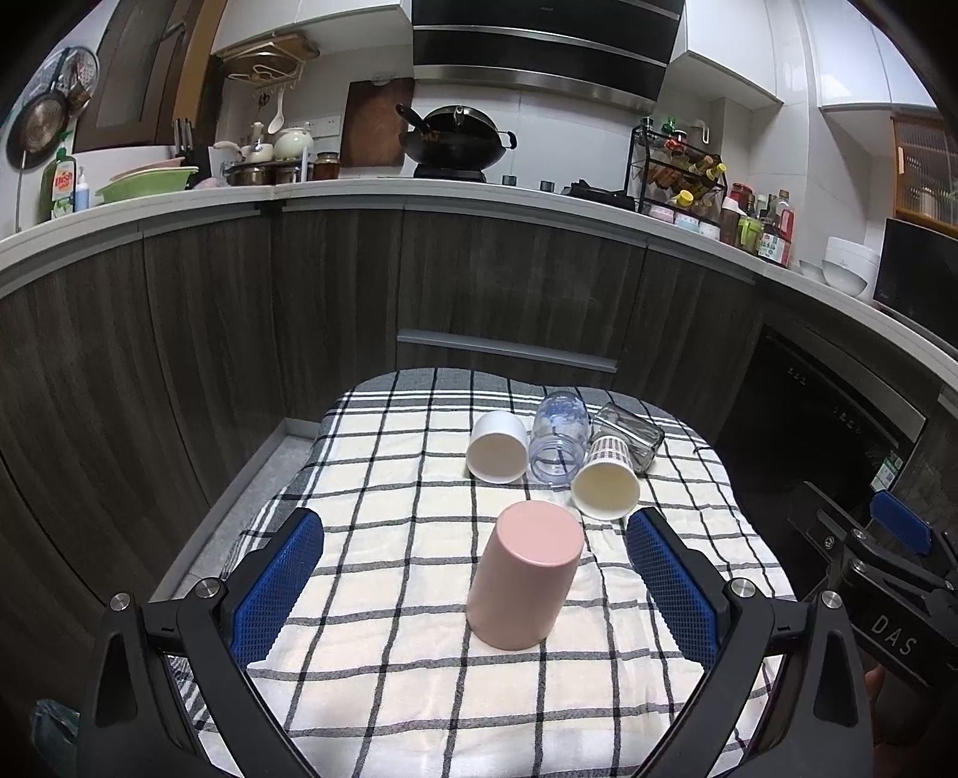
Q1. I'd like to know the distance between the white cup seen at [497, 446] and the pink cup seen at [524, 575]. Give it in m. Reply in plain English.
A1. Going straight from the white cup seen at [497, 446] to the pink cup seen at [524, 575] covers 0.199 metres.

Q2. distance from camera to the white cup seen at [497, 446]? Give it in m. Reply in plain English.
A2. The z-distance from the camera to the white cup seen at [497, 446] is 0.391 metres.

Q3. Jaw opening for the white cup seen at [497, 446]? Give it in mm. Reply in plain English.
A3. The real width of the white cup seen at [497, 446] is roughly 65 millimetres.

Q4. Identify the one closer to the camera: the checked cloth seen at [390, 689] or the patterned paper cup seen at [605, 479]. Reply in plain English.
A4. Checking the checked cloth seen at [390, 689] against the patterned paper cup seen at [605, 479], the one with less depth is the checked cloth.

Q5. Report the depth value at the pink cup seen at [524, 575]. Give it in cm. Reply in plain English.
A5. The pink cup seen at [524, 575] is at a depth of 20.1 centimetres.

